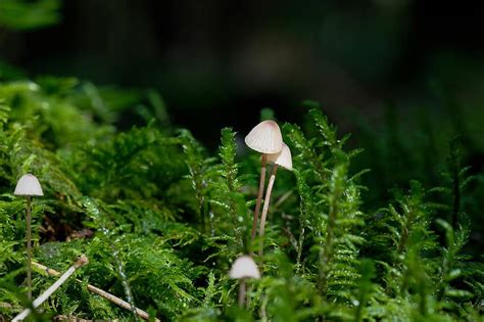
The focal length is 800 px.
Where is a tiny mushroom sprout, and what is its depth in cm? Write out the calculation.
Pixel: (264, 146)
Endpoints: (252, 241), (268, 121)
Span in the image = sqrt((268 - 252)**2 + (241 - 121)**2) = 121 px
Physical span ~ 4.0 cm
Depth = focal length * physical span / span in the image = 800 * 4.0 / 121 = 26.4 cm
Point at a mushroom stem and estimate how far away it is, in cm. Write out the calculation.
Pixel: (29, 246)
Endpoints: (29, 195), (29, 300)
Span in the image = 300 - 195 = 105 px
Physical span ~ 3.3 cm
Depth = focal length * physical span / span in the image = 800 * 3.3 / 105 = 25.1 cm
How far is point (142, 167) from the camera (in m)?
0.346
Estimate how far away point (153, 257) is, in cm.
27.1
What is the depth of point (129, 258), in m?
0.269
